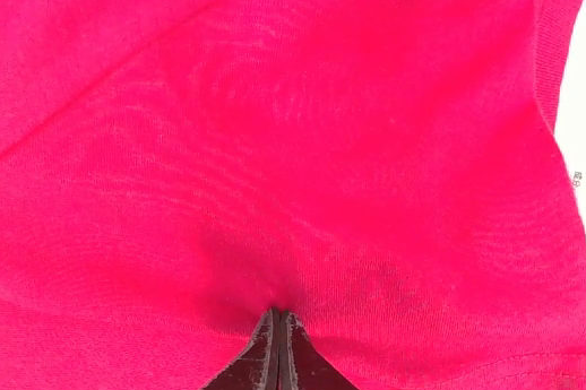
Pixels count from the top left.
**Does the TCP fall short of the red cloth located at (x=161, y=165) after 1cm along its heading? (Y/N)**
Y

**Do you need to move left to be aligned with the red cloth? (Y/N)**
Y

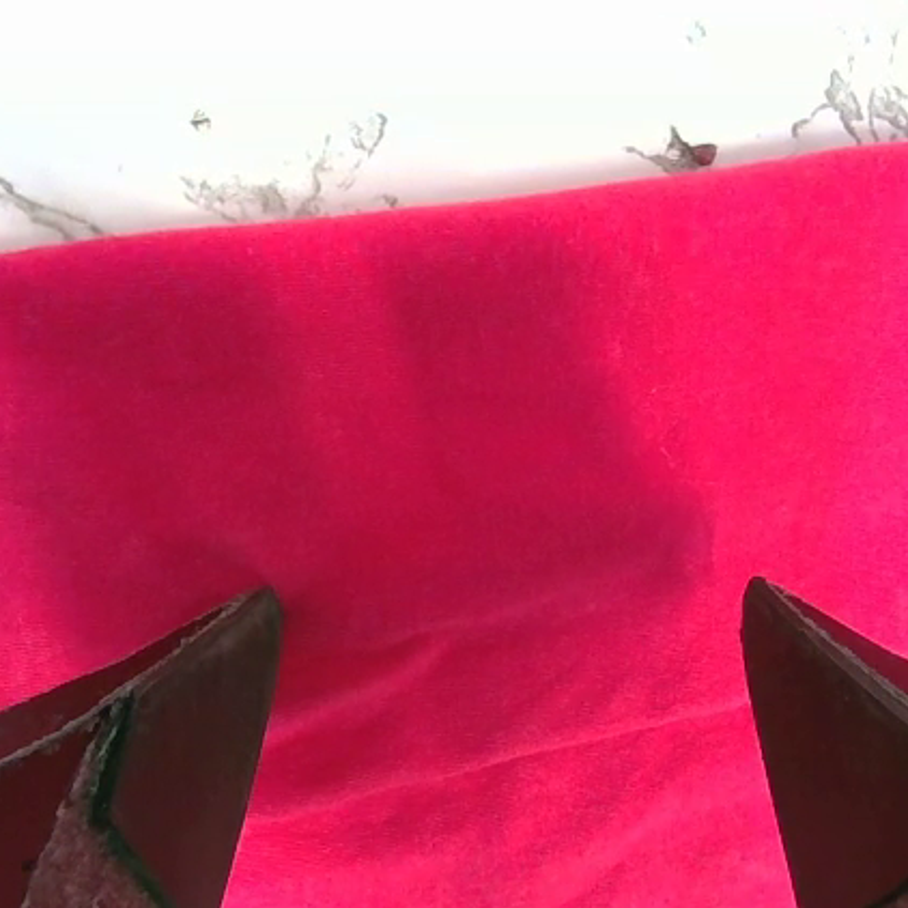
**Does the TCP fall short of the red cloth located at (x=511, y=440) after 4cm along its heading? (Y/N)**
N

